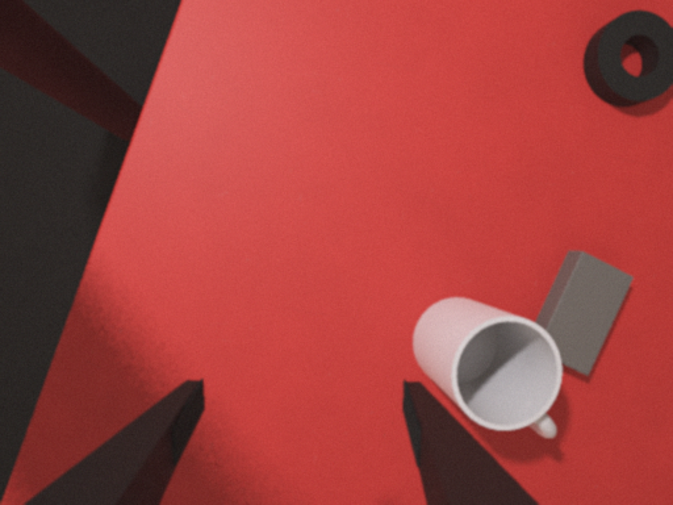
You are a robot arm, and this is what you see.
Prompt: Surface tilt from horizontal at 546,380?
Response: Roughly 90°

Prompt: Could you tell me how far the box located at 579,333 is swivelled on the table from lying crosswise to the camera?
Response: Roughly 65°

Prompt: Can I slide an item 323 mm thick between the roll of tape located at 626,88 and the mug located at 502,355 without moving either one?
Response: No

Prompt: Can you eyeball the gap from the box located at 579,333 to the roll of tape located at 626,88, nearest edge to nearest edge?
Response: Roughly 123 mm

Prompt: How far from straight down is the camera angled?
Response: Roughly 6°

